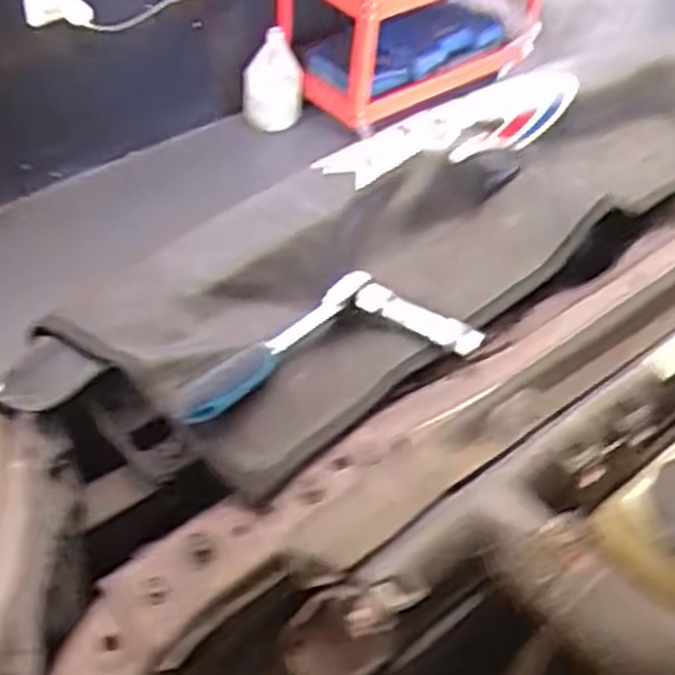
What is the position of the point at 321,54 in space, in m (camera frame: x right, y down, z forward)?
(-0.049, -0.855, 2.673)

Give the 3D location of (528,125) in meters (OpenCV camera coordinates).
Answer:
(0.174, -0.193, 0.816)

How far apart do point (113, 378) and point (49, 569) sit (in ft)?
0.41

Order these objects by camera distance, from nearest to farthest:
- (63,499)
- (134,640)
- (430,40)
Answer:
(134,640), (63,499), (430,40)

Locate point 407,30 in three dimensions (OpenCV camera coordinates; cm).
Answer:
(19.2, -83.7, 242.0)

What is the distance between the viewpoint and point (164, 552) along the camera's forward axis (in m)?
0.50

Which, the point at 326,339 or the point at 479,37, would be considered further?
the point at 479,37

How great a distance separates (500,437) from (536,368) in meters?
0.07

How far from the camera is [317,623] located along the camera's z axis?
0.50 metres

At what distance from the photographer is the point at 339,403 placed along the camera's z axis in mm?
582

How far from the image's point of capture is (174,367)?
56.7 centimetres

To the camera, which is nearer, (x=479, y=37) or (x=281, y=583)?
(x=281, y=583)

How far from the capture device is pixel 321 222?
68.4 centimetres

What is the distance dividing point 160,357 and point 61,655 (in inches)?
7.57

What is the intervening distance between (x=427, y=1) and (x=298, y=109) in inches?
18.52

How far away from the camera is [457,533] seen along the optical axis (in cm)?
51.7

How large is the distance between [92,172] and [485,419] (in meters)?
2.14

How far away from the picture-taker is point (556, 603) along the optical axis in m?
0.49

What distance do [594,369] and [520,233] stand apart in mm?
138

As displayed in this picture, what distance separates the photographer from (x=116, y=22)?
210.1cm

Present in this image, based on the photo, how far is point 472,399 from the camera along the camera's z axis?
23.48 inches

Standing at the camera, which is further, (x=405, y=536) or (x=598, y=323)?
(x=598, y=323)

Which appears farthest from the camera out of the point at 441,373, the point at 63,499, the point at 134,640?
the point at 441,373
